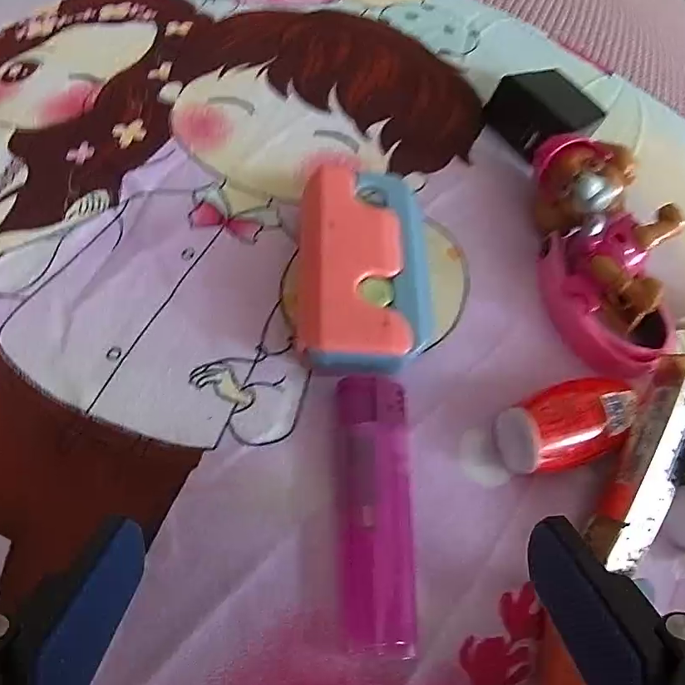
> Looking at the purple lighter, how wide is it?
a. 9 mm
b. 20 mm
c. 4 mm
b
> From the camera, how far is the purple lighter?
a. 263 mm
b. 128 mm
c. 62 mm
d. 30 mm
b
